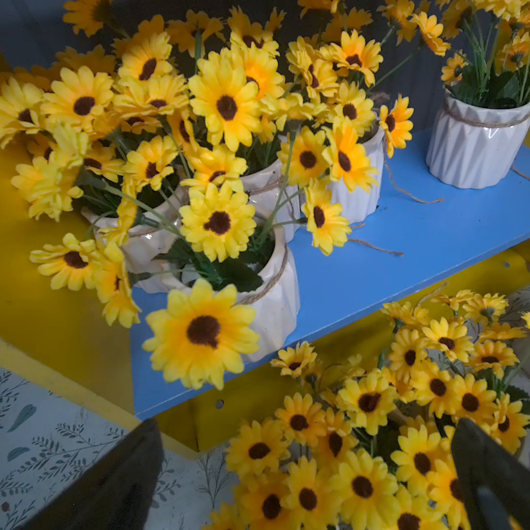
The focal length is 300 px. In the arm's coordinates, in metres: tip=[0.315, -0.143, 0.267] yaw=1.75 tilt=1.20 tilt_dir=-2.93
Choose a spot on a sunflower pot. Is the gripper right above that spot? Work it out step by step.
Sunflower pot: at (477, 137)
Spot straight below the gripper: (316, 486)
Gap right in the picture ≈ 0.169 m
Gap up in the picture ≈ 0.262 m
Picture right, in the arm's axes = (cos(yaw), sin(yaw)) = (cos(1.75), sin(1.75)) = (-0.178, 0.984)
Picture up, in the arm's axes = (-sin(yaw), cos(yaw)) = (-0.984, -0.178)
Move = gap right · picture right + gap up · picture up = 0.169 · (-0.178, 0.984) + 0.262 · (-0.984, -0.178) = (-0.288, 0.120) m
Target = tip + move = (0.315, -0.143) + (-0.288, 0.120) = (0.027, -0.023) m
Distance to move = √((-0.288)² + 0.120²) = 0.312 m
Lined up (within 0.02 m)? 0.312 ≥ 0.02, so no
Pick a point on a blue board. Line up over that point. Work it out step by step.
Blue board: at (448, 234)
Spot straight below the gripper: (316, 486)
Gap right in the picture ≈ 0.136 m
Gap up in the picture ≈ 0.194 m
Picture right, in the arm's axes = (cos(yaw), sin(yaw)) = (cos(1.75), sin(1.75)) = (-0.178, 0.984)
Picture up, in the arm's axes = (-sin(yaw), cos(yaw)) = (-0.984, -0.178)
Move = gap right · picture right + gap up · picture up = 0.136 · (-0.178, 0.984) + 0.194 · (-0.984, -0.178) = (-0.215, 0.099) m
Target = tip + move = (0.315, -0.143) + (-0.215, 0.099) = (0.100, -0.044) m
Distance to move = √((-0.215)² + 0.099²) = 0.237 m
Lined up before moving (within 0.02 m)? 0.237 ≥ 0.02, so no
